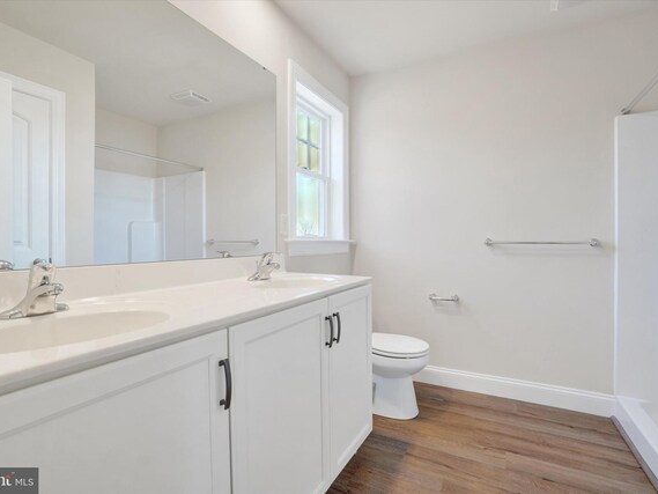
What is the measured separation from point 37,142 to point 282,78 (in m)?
1.30

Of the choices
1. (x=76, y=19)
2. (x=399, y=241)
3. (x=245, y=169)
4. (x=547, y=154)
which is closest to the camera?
(x=76, y=19)

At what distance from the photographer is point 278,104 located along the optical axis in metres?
1.86

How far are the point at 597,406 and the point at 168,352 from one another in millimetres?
2426

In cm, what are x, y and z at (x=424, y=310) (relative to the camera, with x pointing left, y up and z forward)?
(-70, -47, 245)

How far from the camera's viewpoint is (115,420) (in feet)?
2.00

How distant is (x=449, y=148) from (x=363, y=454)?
197cm

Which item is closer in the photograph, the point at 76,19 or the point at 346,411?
the point at 76,19

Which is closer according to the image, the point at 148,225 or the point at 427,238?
the point at 148,225

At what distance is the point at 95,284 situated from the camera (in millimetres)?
1061

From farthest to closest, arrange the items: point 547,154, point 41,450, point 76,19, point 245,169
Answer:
1. point 547,154
2. point 245,169
3. point 76,19
4. point 41,450

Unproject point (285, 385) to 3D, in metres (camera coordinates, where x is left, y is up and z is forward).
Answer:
(0.14, -0.43, 1.03)

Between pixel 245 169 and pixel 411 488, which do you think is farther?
pixel 245 169

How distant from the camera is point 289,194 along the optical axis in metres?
1.94

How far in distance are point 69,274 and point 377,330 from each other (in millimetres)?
2078

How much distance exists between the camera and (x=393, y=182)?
254 cm

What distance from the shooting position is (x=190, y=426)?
73 cm

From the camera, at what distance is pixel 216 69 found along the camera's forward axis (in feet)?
5.00

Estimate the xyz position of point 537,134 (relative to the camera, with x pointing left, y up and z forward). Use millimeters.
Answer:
(-1314, 709, 2110)

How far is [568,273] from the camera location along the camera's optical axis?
2.05 meters

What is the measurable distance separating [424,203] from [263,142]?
126 cm

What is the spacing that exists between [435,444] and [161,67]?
2.13 meters

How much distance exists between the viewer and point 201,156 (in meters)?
1.48
